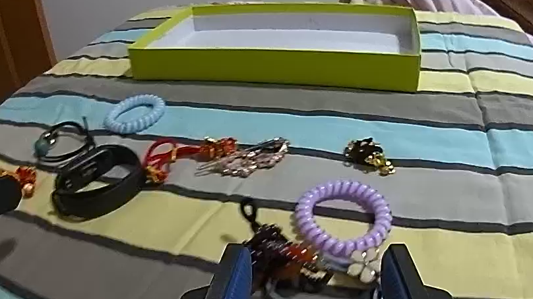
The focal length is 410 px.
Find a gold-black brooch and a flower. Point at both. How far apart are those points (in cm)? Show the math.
Gold-black brooch: pixel (369, 155), depth ~ 25.5 cm
Flower: pixel (365, 267), depth ~ 17.6 cm
Offset across the image ~ 5.1 cm
Depth offset = 25.5 - 17.6 = 7.9 cm
Total distance = sqrt(offset across the image**2 + depth offset**2) = sqrt(5.1**2 + 7.9**2) = 9.4 cm
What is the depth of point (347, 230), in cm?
21.2
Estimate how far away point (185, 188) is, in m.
0.24
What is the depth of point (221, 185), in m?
0.25
